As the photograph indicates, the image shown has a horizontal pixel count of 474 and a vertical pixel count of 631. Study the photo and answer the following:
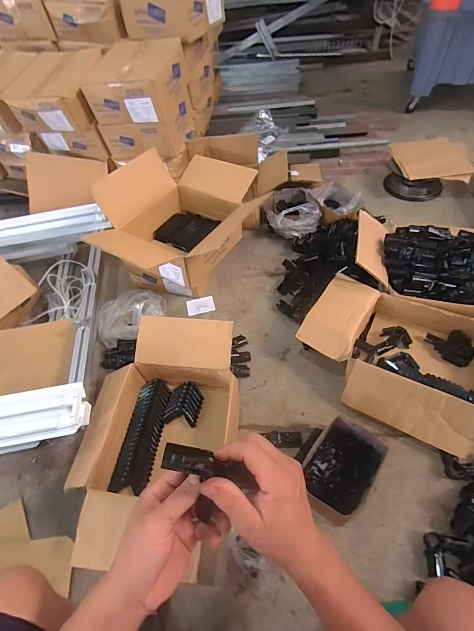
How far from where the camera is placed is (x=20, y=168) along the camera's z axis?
4.856ft

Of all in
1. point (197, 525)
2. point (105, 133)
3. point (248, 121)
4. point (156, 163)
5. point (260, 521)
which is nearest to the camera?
point (260, 521)

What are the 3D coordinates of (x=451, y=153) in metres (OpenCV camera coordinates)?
(0.949, -0.714, 1.445)

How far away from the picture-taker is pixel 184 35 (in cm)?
127.2

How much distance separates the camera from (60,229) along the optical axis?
1.220m

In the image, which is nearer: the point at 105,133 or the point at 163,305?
the point at 163,305

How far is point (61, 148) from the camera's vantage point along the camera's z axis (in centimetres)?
134.1

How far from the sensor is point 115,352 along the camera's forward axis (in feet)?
3.450

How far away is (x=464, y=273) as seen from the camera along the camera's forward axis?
915 mm

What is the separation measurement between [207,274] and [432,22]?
1900mm

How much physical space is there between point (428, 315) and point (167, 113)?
111.7cm

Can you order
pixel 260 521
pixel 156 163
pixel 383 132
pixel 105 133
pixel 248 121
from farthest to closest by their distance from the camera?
pixel 383 132, pixel 248 121, pixel 105 133, pixel 156 163, pixel 260 521

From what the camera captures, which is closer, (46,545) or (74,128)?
(46,545)

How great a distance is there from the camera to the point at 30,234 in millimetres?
1202

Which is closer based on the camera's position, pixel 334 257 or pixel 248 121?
pixel 334 257

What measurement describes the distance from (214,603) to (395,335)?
2.599 ft

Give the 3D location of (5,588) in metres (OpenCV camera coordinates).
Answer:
(-0.262, 0.308, 0.369)

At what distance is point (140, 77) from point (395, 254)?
0.996 meters

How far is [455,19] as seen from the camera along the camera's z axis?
167.6 cm

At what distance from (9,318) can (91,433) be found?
0.542 metres

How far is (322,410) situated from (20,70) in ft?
5.555

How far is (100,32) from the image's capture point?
1335 millimetres

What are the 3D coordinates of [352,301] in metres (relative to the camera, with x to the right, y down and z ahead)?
(0.336, -0.040, 0.948)
